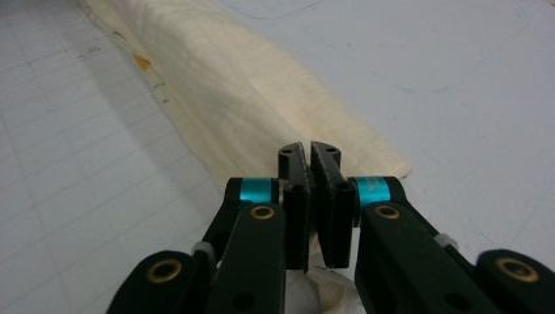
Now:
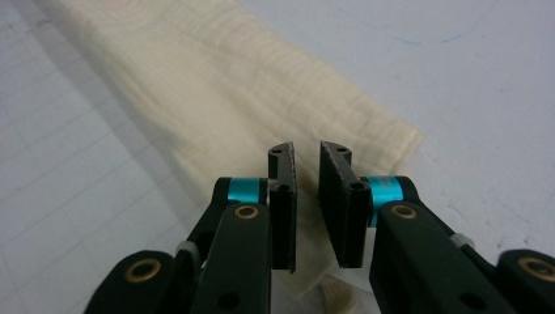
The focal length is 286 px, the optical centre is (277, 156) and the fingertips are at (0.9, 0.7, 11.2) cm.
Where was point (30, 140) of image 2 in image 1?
[77, 147]
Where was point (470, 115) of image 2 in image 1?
[455, 155]
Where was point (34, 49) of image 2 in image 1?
[85, 71]
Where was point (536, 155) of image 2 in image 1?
[510, 192]
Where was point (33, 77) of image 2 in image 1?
[82, 94]
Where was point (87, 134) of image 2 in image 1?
[125, 145]
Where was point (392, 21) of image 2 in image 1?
[392, 71]
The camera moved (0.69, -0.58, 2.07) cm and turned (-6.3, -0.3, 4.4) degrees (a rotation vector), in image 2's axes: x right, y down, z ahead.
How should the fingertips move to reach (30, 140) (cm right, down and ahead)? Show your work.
Same point in image 1: (77, 147)
Lens distortion: small
Corrected for the turn = (77, 147) rotated by (6.3, 0.3, -4.4) degrees = (77, 131)
Parallax in x = 77 - 30 = 47 px
Pixels from centre = 77 - 277 = -200 px
Depth = (focal length × move right - pixels from centre × move ahead) / parallax = (286 × 0.69 - (-200) × 2.07) / 47 = (197.34 - (-414)) / 47 = 611.34 / 47 = 13.0 cm
Right of the camera = (x - centre x) × depth / focal length = (30 - 277) × 13.0 / 286 = -11.2 cm
Down from the camera = (y - centre y) × depth / focal length = (140 - 156) × 13.0 / 286 = -0.7 cm
From the fingertips = (right, down, depth) - fingertips = (-11.2, -0.7, 13.0) - (0.9, 0.7, 11.2) = (-12.1, -1.4, 1.8) cm
Would the fingertips close on that exact spot? no
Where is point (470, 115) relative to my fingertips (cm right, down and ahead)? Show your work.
Same point in image 1: (455, 155)
Lens distortion: small
Corrected for the turn = (455, 155) rotated by (6.3, 0.3, -4.4) degrees = (457, 109)
Parallax in x = 457 - 470 = -13 px
Pixels from centre = 457 - 277 = 180 px
Depth = (focal length × move right - pixels from centre × move ahead) / parallax = (286 × 0.69 - 180 × 2.07) / (-13) = (197.34 - 372.6) / (-13) = -175.26 / (-13) = 13.5 cm
Right of the camera = (x - centre x) × depth / focal length = (470 - 277) × 13.5 / 286 = 9.1 cm
Down from the camera = (y - centre y) × depth / focal length = (115 - 156) × 13.5 / 286 = -1.9 cm
From the fingertips = (right, down, depth) - fingertips = (9.1, -1.9, 13.5) - (0.9, 0.7, 11.2) = (8.2, -2.6, 2.3) cm
Would the fingertips close on that exact spot? no
